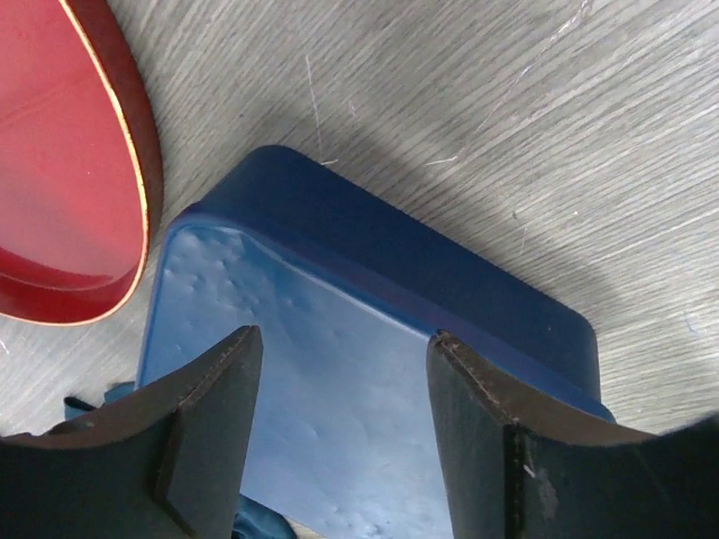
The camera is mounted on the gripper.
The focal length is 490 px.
Verify: the surface at (548, 405) has smaller depth from the camera than the surface at (382, 441).
A) Yes B) No
A
What distance is the surface at (717, 181) from the camera at?
A) 164 millimeters B) 267 millimeters
A
Determine the distance from the surface at (717, 181) to the surface at (36, 93).
A) 1333 millimeters B) 283 millimeters C) 130 millimeters D) 614 millimeters
B
